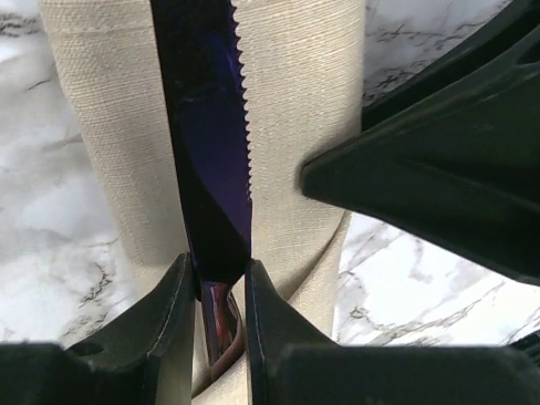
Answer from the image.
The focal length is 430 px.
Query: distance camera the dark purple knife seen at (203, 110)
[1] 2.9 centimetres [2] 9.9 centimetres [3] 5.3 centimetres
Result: [2] 9.9 centimetres
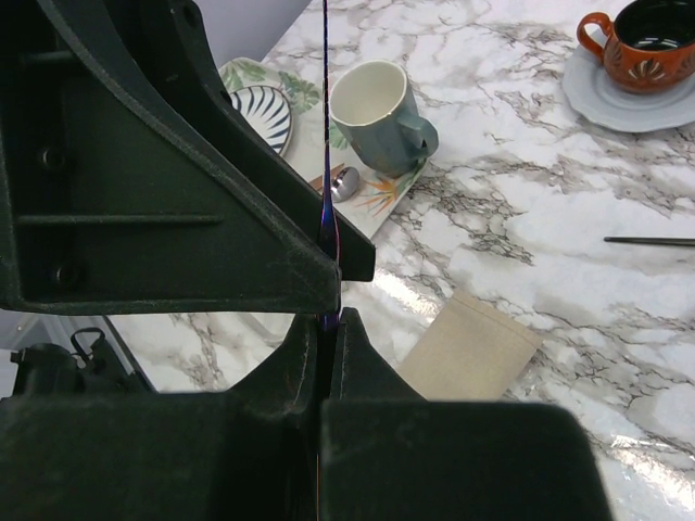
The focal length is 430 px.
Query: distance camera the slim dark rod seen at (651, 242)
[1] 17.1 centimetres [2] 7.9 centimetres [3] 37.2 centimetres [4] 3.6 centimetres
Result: [3] 37.2 centimetres
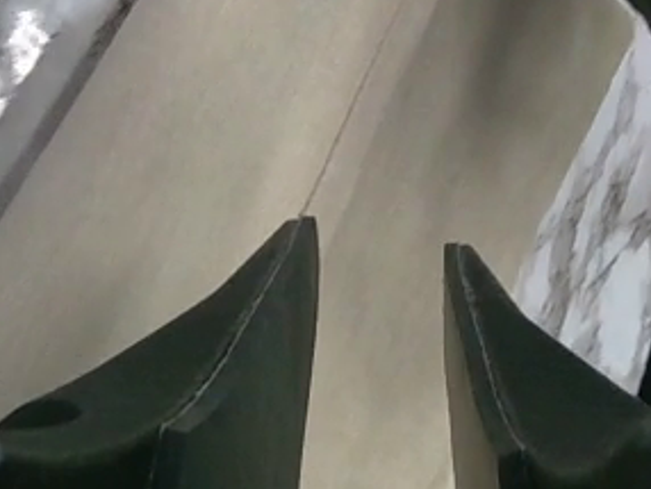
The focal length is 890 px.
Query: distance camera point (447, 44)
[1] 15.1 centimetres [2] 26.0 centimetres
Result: [2] 26.0 centimetres
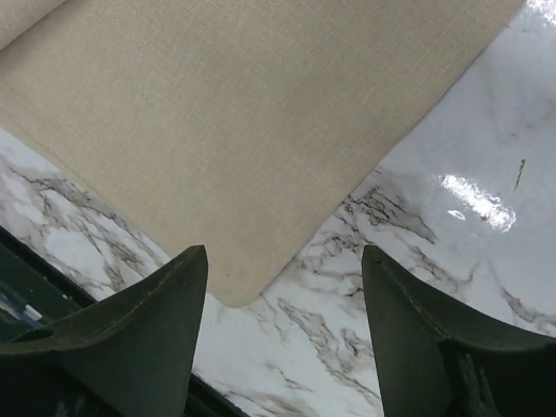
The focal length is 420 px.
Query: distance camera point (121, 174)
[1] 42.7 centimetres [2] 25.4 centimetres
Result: [2] 25.4 centimetres
